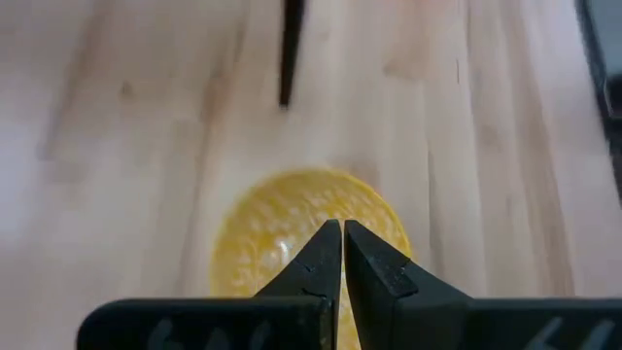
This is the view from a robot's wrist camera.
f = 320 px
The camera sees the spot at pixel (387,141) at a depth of 27.8 cm.
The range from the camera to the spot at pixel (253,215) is 19.3 cm.
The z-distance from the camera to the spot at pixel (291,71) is 28.3 cm.
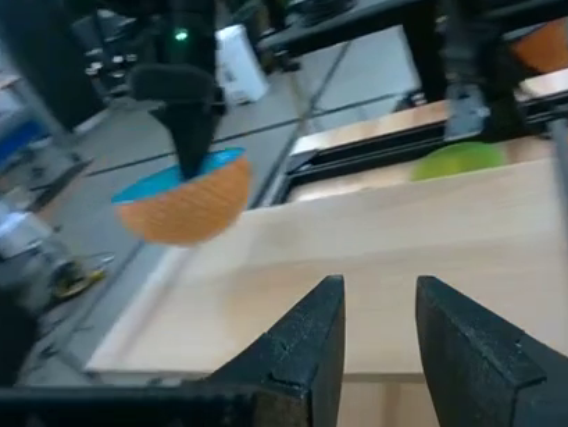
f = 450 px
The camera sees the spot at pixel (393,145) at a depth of 74.7 cm.
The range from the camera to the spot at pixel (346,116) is 289.6 cm.
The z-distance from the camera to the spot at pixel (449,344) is 7.8 cm.
